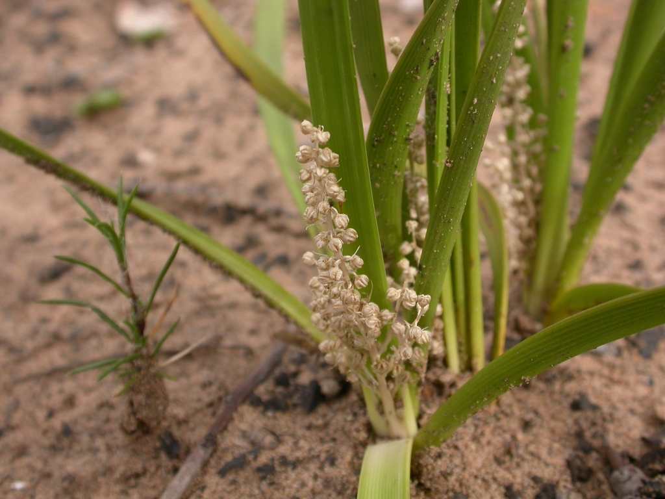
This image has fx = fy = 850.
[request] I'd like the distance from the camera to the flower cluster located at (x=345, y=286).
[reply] ~0.168 metres
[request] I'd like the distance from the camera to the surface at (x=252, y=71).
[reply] ~0.220 metres
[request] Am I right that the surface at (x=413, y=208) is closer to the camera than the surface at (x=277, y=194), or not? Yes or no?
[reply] yes
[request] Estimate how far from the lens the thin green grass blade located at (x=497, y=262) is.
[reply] ~0.206 metres
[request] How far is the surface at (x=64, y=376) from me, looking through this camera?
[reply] ~0.233 metres
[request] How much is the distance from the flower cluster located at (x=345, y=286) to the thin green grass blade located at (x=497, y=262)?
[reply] ~0.053 metres
